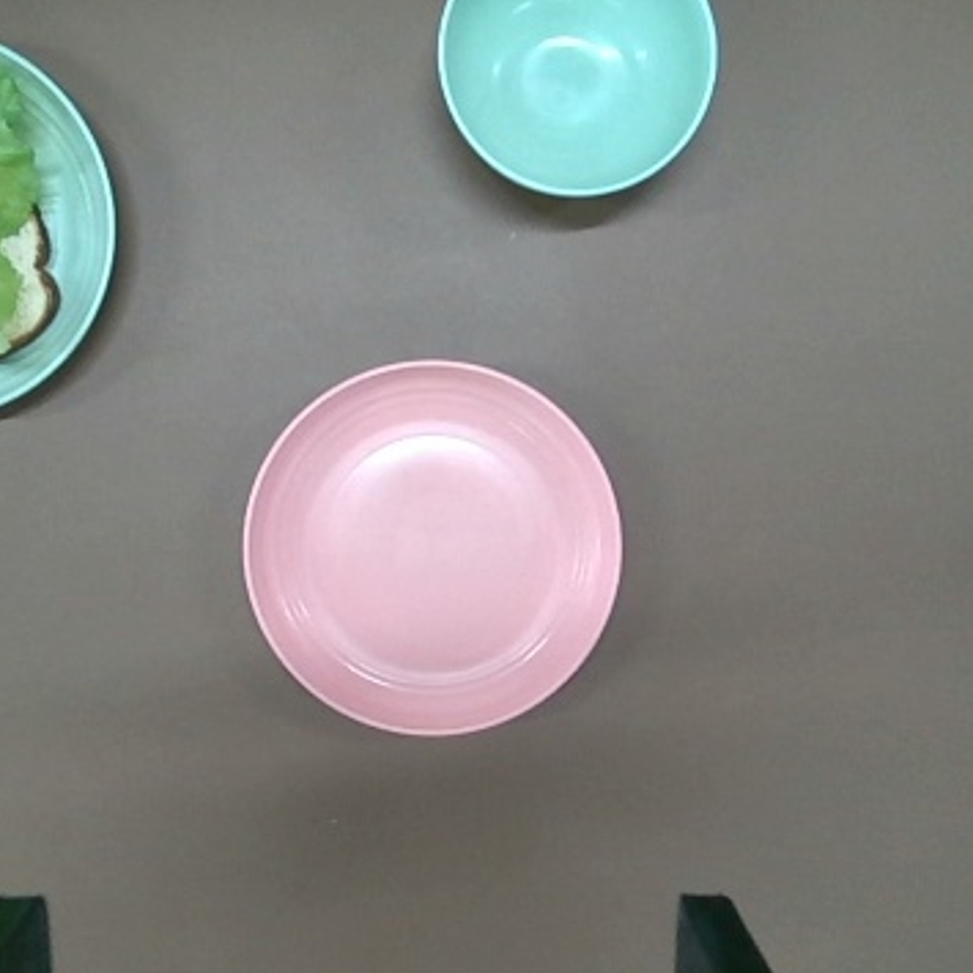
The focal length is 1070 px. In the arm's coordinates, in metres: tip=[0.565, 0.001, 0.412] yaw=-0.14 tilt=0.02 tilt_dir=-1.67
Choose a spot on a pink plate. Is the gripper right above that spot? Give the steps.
Pink plate: at (434, 519)
Where the gripper would land: (414, 549)
Gap right in the picture ≈ 0.011 m
Gap up in the picture ≈ 0.016 m
Picture right, in the arm's axes = (cos(yaw), sin(yaw)) = (cos(-0.14), sin(-0.14)) = (0.990, -0.140)
Picture up, in the arm's axes = (-sin(yaw), cos(yaw)) = (0.140, 0.990)
Move = gap right * picture right + gap up * picture up = 0.011 * (0.990, -0.140) + 0.016 * (0.140, 0.990) = (0.013, 0.014) m
New position = tip + move = (0.565, 0.001) + (0.013, 0.014) = (0.578, 0.015) m
Length of the move = sqrt(0.013^2 + 0.014^2) = 0.019 m
Lined up (within 0.02 m)? 0.019 < 0.02, so yes
